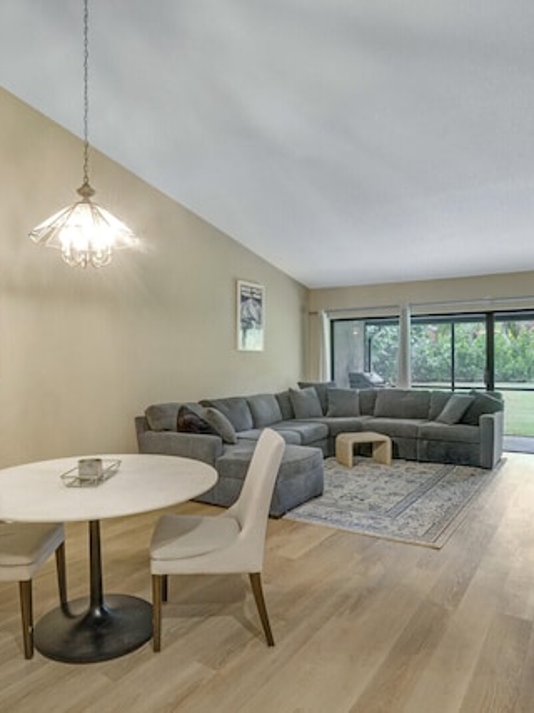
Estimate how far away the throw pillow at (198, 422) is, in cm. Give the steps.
Edge pixels: (176, 430), (215, 430)
True size ≈ 35.8 cm
Apparent size = 215 - 176 = 39 px
Focal length ≈ 510 px
Depth = focal length × true size / apparent size = 510 × 35.8 / 39 = 468.2 cm
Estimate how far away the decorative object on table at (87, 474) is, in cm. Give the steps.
Edge pixels: (61, 474), (118, 470)
True size ≈ 26.2 cm
Apparent size = √((118 - 61)² + (474 - 470)²) = 57 px
Depth = focal length × true size / apparent size = 510 × 26.2 / 57 = 234.4 cm
